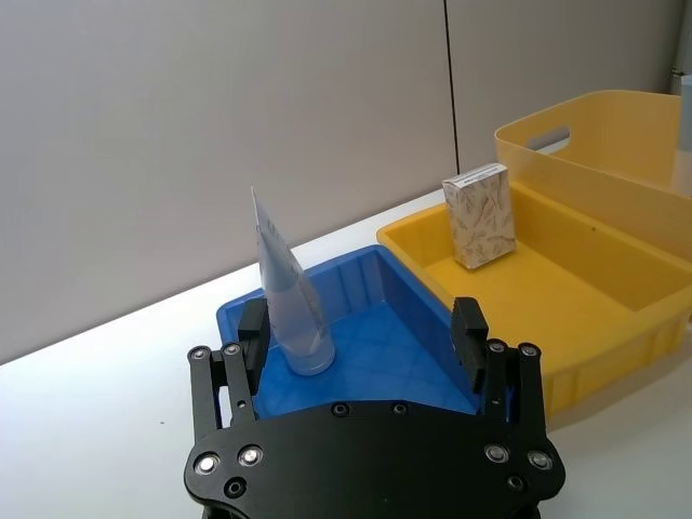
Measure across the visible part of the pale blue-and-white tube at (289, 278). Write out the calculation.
Actual size ~ 3.6 cm
Edge pixels: (263, 288), (304, 273)
Size in pixels = sqrt((304 - 263)**2 + (288 - 273)**2) = 44 px
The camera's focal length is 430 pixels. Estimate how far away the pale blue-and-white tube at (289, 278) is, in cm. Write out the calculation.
Distance = focal length * actual size / size in pixels = 430 * 3.6 / 44 = 35.2 cm
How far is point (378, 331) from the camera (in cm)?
43.4
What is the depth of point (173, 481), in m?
0.347
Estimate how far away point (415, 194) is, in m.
0.673
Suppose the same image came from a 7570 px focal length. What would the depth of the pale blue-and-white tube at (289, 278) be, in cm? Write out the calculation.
Distance = focal length * actual size / size in pixels = 7570 * 3.6 / 44 = 619.4 cm
